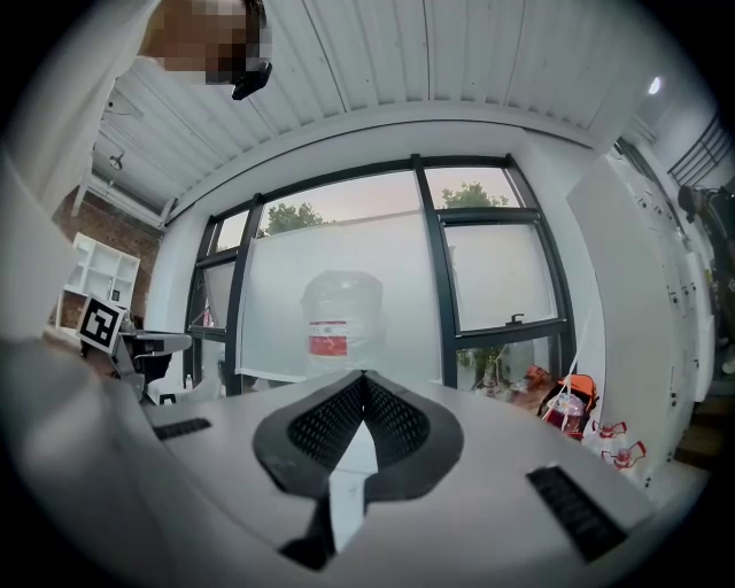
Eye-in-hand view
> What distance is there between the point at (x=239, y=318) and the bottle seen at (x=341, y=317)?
1.388 m
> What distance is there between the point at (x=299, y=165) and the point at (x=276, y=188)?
0.416 m
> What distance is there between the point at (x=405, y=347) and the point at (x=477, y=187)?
1.450 m
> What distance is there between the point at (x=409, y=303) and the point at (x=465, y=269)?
0.439 m
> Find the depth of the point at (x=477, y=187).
1.247 m
